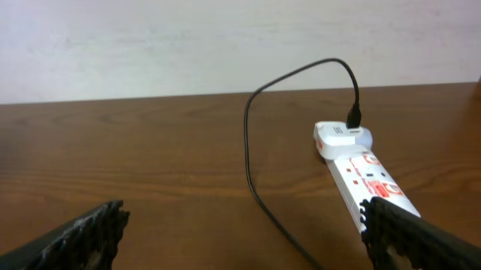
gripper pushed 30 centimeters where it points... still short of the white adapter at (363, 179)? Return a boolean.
False

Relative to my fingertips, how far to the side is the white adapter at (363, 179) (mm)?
154 millimeters right.

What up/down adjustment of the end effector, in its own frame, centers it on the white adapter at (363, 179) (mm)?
106 millimeters down.

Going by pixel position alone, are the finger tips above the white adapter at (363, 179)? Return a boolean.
False.

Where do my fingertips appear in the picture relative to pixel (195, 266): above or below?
Above.

